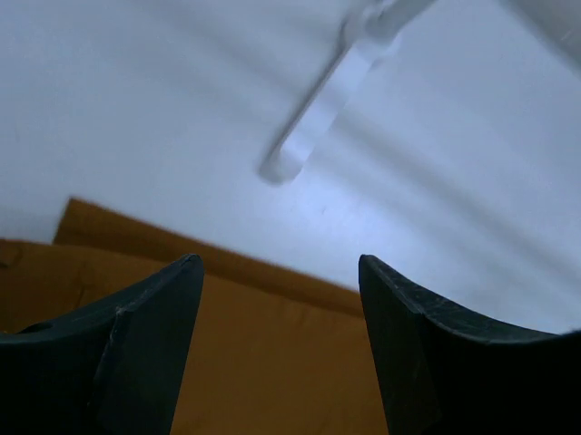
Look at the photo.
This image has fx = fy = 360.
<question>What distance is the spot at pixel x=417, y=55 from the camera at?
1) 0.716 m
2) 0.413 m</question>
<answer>2</answer>
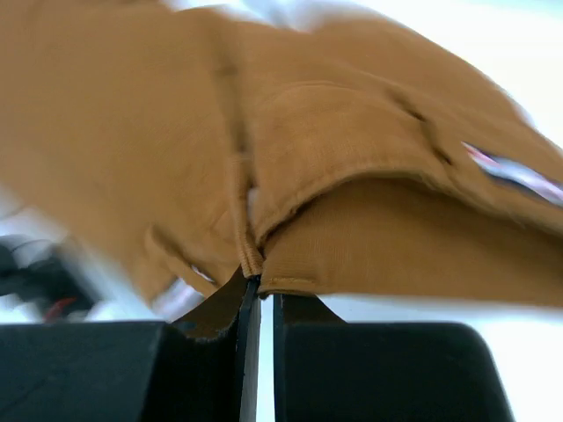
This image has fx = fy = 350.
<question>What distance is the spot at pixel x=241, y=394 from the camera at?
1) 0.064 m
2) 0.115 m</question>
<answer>1</answer>
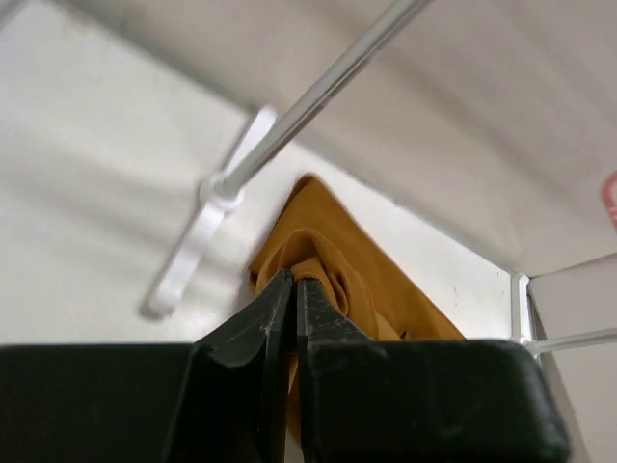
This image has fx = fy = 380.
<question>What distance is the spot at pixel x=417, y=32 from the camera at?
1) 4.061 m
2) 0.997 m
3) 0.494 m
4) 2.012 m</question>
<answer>3</answer>
